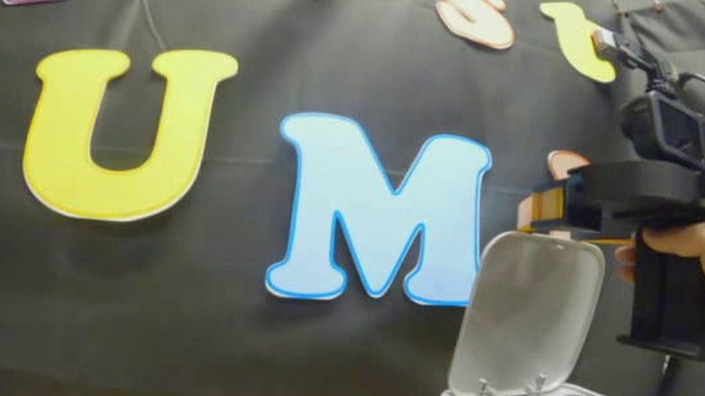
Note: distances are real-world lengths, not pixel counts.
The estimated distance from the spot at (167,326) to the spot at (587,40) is 52.8 inches.
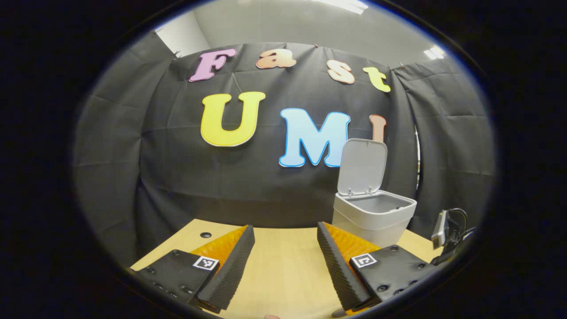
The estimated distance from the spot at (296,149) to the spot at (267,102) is 12.9 inches.
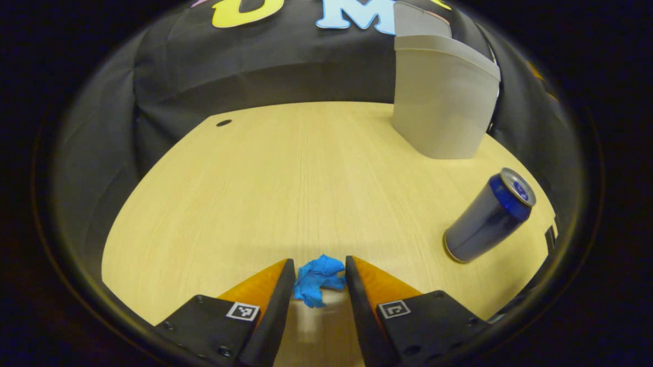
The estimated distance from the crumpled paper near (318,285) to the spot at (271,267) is 1.7 inches.
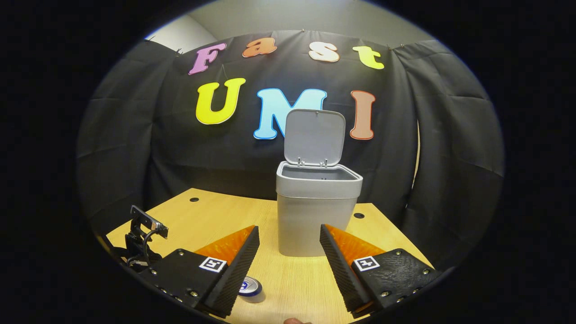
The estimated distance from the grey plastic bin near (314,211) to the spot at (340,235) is 7.2 inches.
